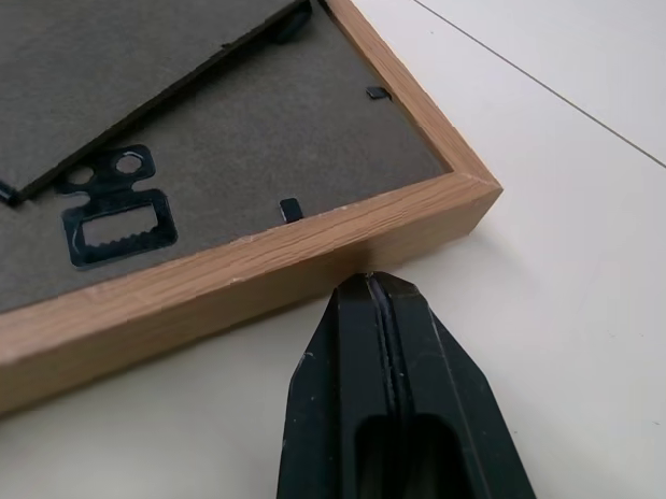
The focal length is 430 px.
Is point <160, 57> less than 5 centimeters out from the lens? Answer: no
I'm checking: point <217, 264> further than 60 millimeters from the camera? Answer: yes
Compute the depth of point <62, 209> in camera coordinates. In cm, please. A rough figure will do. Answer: Around 9 centimeters.
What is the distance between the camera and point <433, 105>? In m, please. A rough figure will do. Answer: Estimated at 0.12 meters.
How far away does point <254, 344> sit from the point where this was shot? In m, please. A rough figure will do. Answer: I'd say 0.10 meters.
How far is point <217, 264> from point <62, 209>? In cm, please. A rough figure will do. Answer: Roughly 3 centimeters.
